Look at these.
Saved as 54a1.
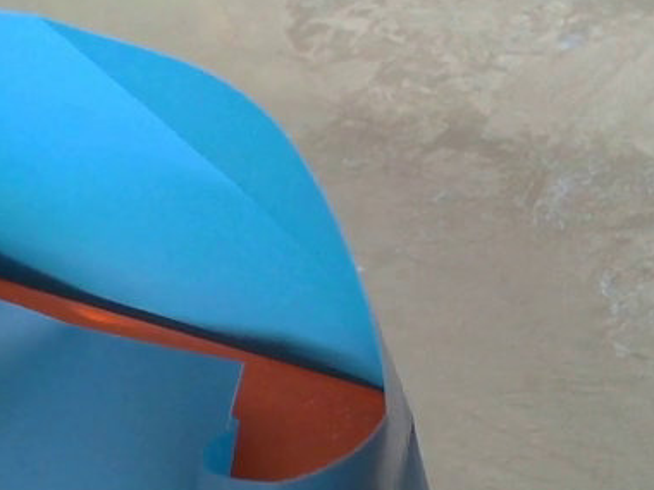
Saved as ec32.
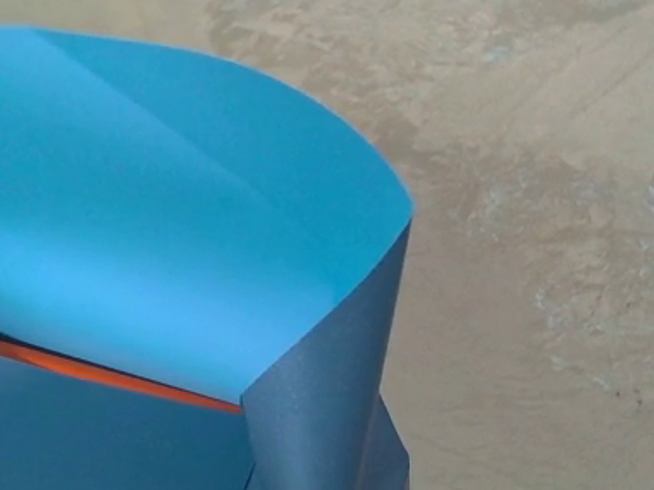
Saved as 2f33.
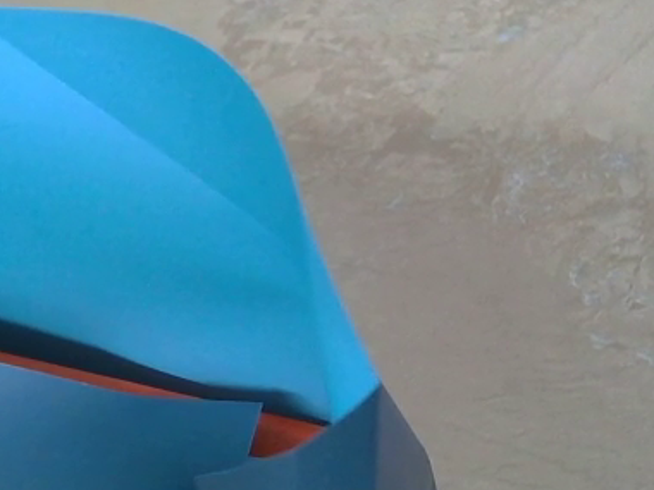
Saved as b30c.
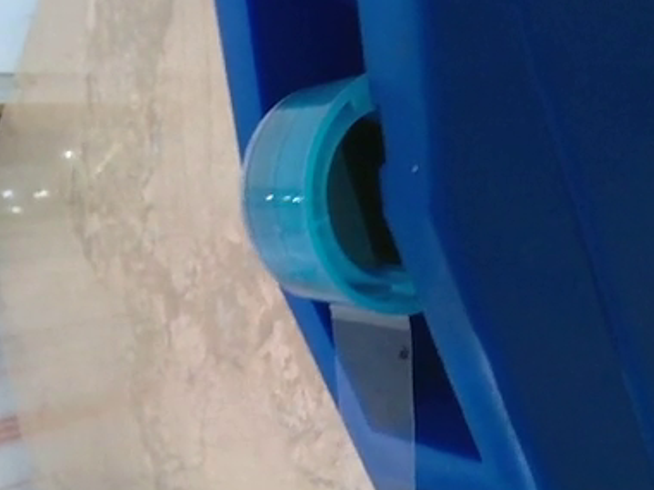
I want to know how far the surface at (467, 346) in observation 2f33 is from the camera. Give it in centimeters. The surface at (467, 346) in observation 2f33 sits about 26.3 cm away.
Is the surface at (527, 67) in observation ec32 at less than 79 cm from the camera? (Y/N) Y
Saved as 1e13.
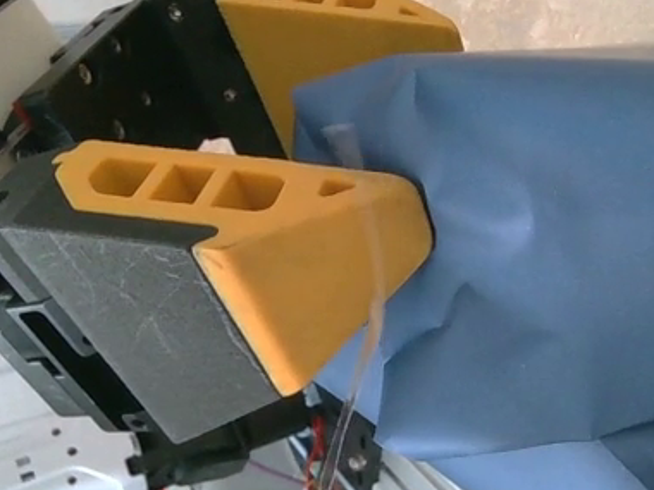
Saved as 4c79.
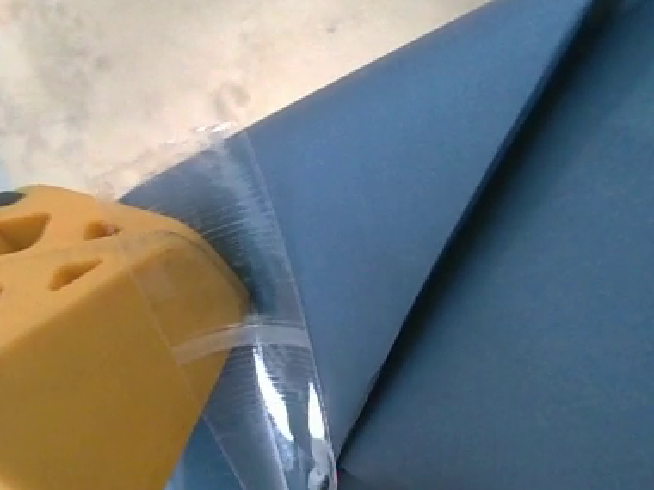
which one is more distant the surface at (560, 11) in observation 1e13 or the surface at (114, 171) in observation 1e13 The surface at (560, 11) in observation 1e13 is the more distant one.
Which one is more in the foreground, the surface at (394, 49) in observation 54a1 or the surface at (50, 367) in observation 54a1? Should be the surface at (50, 367) in observation 54a1.
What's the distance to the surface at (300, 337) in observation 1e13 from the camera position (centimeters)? 11.3 cm, roughly.
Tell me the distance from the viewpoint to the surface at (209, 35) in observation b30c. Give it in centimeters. Estimated at 27.8 cm.
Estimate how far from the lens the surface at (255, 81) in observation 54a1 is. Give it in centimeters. It's 40.8 cm away.
